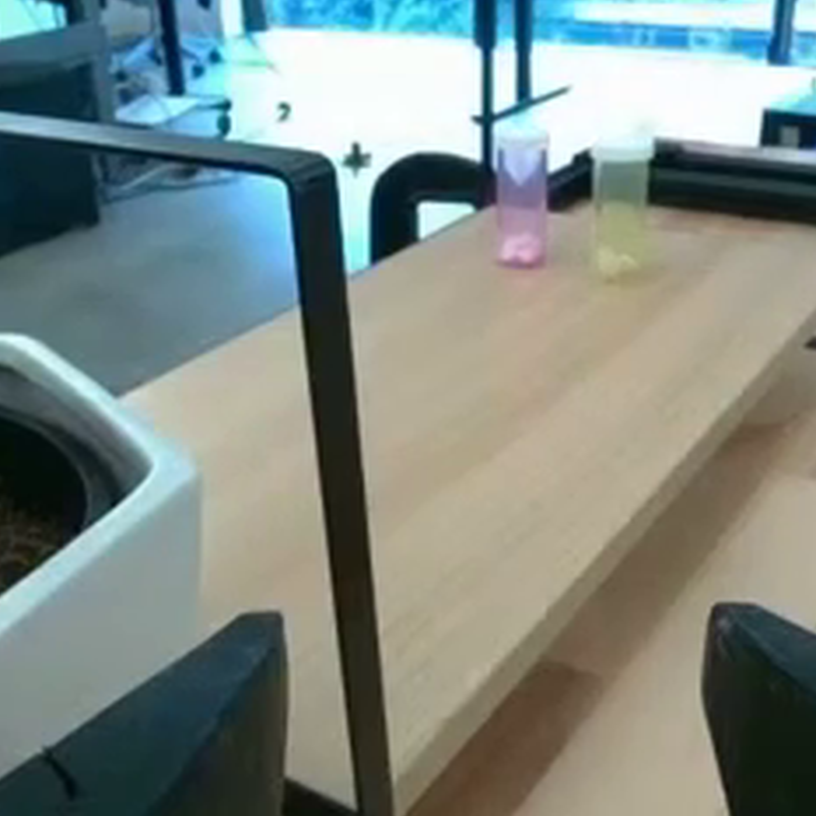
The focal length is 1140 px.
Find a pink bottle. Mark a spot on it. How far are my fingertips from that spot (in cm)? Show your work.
Where the fingertips would meet: pixel (495, 661), depth ≈ 11.0 cm
Pink bottle: pixel (523, 141), depth ≈ 51.3 cm
Ahead = object depth − fingertip depth = 51.3 − 11.0 = 40.3 cm
Right of the fingertips ≈ 5.0 cm
Down from the fingertips ≈ -16.4 cm
Straight-line distance = √(ahead² + right² + down²) = √(40.3² + 5.0² + (-16.4)²) = 43.8 cm
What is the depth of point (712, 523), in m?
0.417
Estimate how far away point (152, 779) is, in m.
0.071
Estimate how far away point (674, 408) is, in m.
0.396
